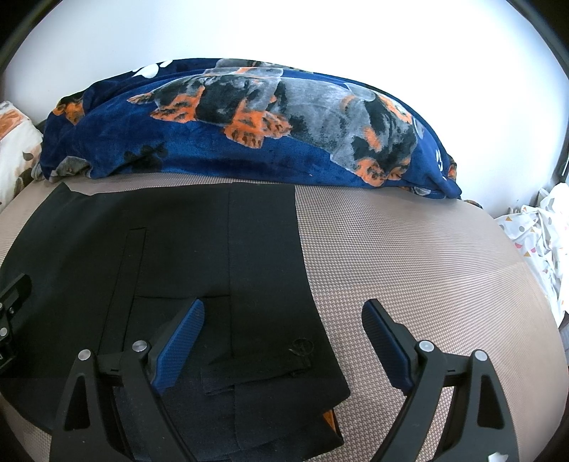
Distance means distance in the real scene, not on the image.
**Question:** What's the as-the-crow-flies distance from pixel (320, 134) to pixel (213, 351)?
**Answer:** 25.7 cm.

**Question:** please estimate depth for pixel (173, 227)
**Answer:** 14.5 cm.

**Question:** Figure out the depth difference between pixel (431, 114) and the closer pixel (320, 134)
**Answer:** 11.2 cm.

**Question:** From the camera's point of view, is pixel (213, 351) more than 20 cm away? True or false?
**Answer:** False.

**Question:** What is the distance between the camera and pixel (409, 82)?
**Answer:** 31.8 cm.

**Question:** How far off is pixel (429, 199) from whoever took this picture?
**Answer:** 35.4 cm.

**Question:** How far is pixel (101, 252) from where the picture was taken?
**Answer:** 12.7 cm.

